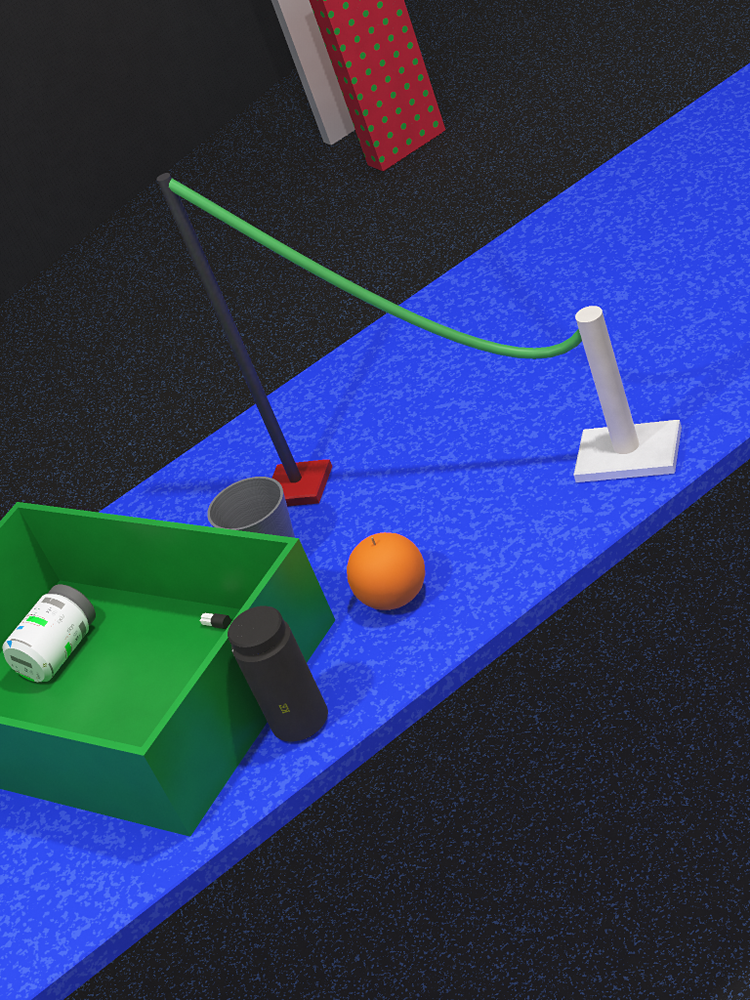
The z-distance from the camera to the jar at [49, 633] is 6.4 feet.
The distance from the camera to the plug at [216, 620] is 6.4 feet.
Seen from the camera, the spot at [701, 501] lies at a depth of 10.5 feet.
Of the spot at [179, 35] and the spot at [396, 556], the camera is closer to the spot at [396, 556].
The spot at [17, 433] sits 13.5 feet from the camera.
